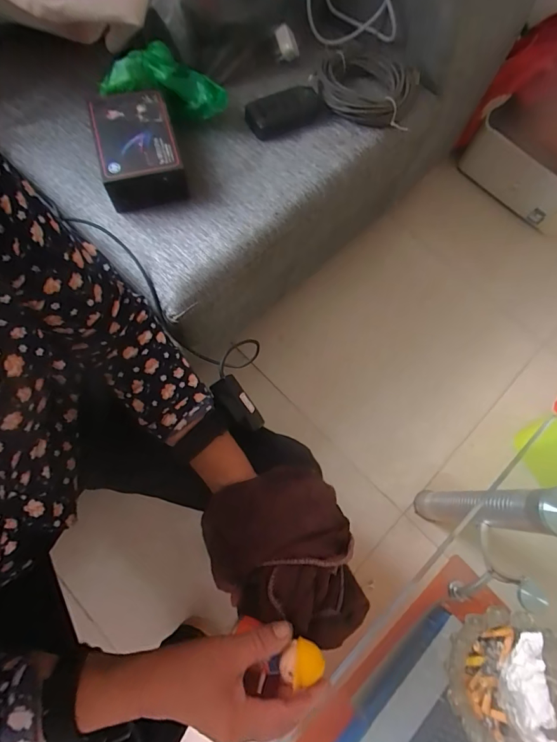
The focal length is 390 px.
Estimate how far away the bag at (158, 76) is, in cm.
65.7
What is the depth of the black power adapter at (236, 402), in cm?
43.9
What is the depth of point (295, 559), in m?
0.333
